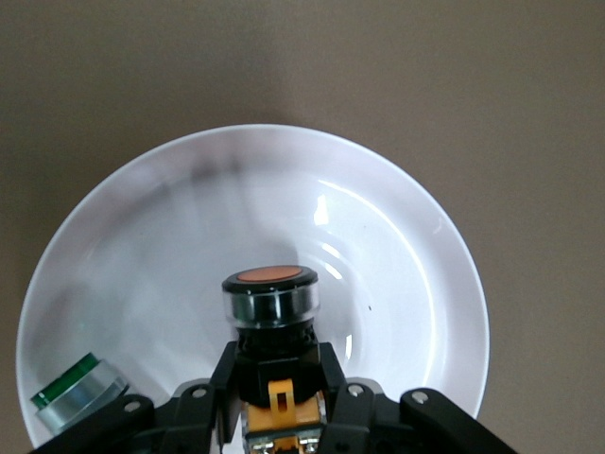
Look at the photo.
[request] Farther one, the point at <393, 96> or the point at <78, 253>? Use a full sentence.
[reply] Of the point at <393, 96> and the point at <78, 253>, the one with the larger depth is the point at <393, 96>.
[request] Find out if the point at <135, 245> is farther than 34 centimetres from the camera
Write 1 for yes and 0 for no.
[reply] 0
[request] Between the point at <21, 179> and the point at <521, 372>, which is further from where the shot was taken? Use a full sentence.
[reply] Measured from the camera, the farther of the point at <521, 372> and the point at <21, 179> is the point at <521, 372>.
[request] So how far away from us is the point at <164, 104> in this picture? Use a full sentence.
[reply] Seen from the camera, the point at <164, 104> lies at a depth of 14.9 centimetres.
